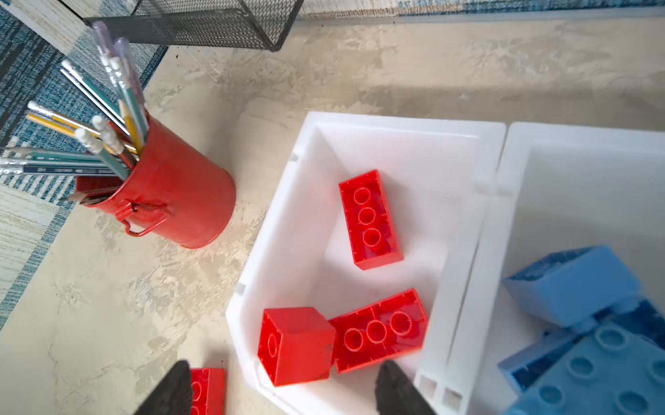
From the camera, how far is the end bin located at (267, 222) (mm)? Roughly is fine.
209

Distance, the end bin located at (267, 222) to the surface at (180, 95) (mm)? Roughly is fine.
346

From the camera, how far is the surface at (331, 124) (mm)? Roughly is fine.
216

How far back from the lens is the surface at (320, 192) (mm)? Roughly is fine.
244

